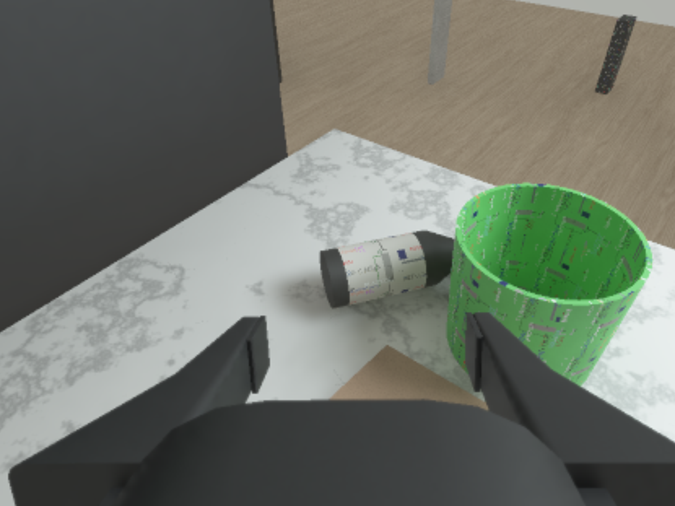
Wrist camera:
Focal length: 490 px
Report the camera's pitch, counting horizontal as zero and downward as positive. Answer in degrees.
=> 42°
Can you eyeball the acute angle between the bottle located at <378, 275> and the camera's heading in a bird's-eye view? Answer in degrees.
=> 77°
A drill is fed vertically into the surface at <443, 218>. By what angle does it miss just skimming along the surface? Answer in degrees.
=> 90°
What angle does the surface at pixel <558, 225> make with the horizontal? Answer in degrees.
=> 88°
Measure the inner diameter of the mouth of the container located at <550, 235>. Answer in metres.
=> 0.132 m
